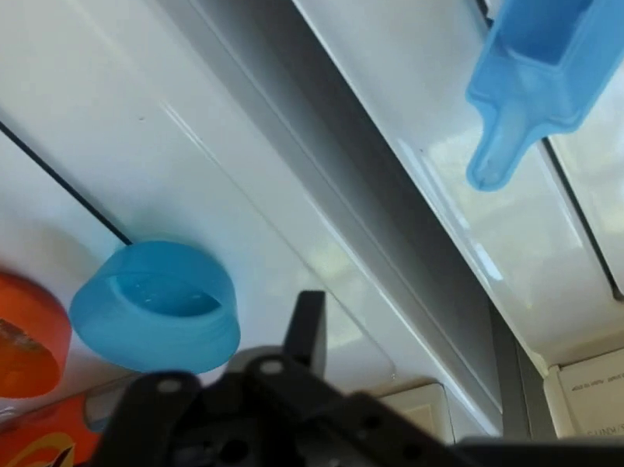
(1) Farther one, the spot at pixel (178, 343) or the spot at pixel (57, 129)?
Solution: the spot at pixel (178, 343)
